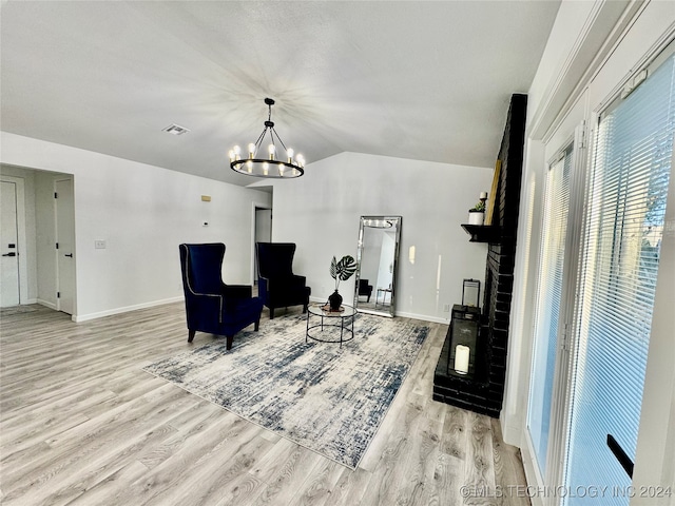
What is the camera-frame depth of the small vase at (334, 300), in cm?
364.1
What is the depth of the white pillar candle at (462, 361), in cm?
244.7
